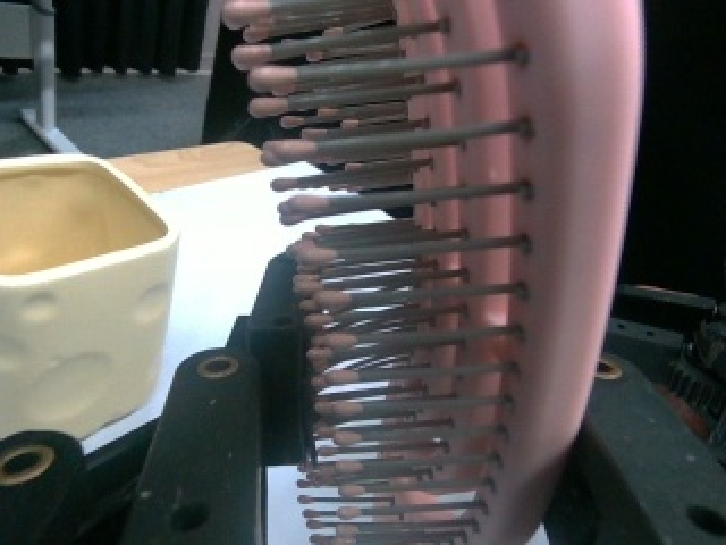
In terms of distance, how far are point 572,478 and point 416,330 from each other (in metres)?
0.03

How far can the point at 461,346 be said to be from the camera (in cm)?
6.7

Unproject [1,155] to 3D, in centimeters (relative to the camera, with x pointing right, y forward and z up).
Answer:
(-105.6, 135.7, 34.1)

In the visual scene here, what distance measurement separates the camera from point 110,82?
198.8 cm

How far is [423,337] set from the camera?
0.224 feet

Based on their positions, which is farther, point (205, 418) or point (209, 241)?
point (209, 241)

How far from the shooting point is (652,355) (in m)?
0.19

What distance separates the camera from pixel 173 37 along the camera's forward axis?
2.15 m

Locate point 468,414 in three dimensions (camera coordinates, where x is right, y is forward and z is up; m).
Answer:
(0.014, 0.069, -0.020)

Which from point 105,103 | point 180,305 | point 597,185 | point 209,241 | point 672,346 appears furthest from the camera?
point 105,103

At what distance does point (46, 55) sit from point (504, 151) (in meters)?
1.74

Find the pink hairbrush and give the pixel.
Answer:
[443, 282]

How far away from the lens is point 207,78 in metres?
2.42

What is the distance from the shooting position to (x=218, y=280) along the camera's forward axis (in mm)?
362

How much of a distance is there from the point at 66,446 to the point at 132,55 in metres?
2.41

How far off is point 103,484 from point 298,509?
0.675ft

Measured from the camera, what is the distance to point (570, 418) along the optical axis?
0.07 metres

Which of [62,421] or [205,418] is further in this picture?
[62,421]
